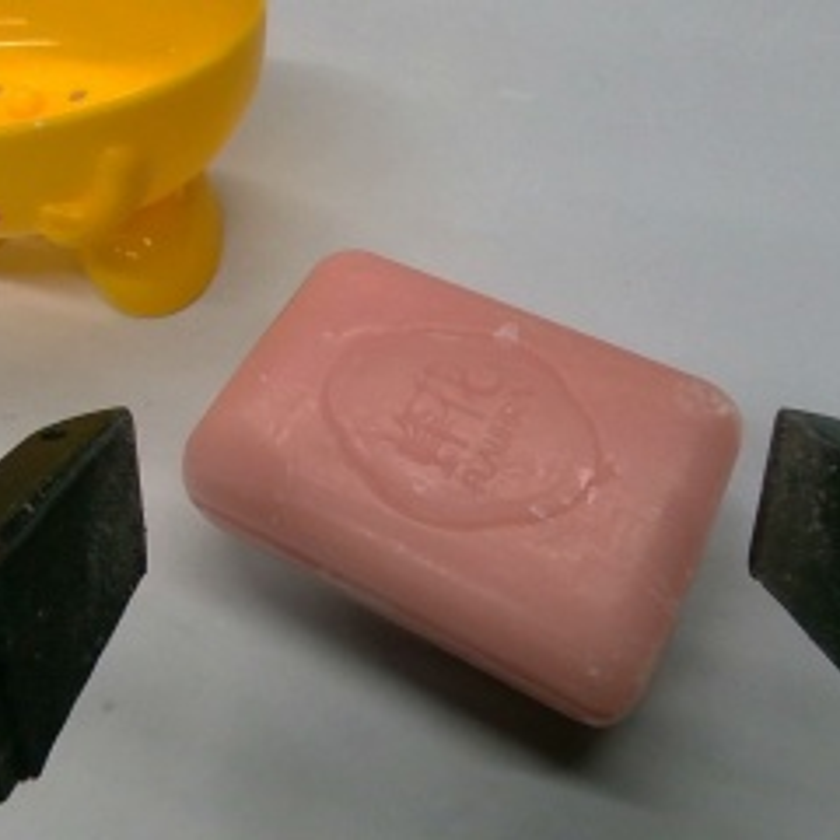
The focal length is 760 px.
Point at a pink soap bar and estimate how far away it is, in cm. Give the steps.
Location: (449, 449)
Endpoints: (248, 354), (690, 575)
Apparent size = √((690 − 248)² + (575 − 354)²) = 494 px
Actual size ≈ 7.5 cm
Depth = focal length × actual size ÷ apparent size = 760 × 7.5 ÷ 494 = 11.5 cm
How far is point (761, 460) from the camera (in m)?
0.14
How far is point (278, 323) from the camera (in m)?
0.13
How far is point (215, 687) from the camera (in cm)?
12.7
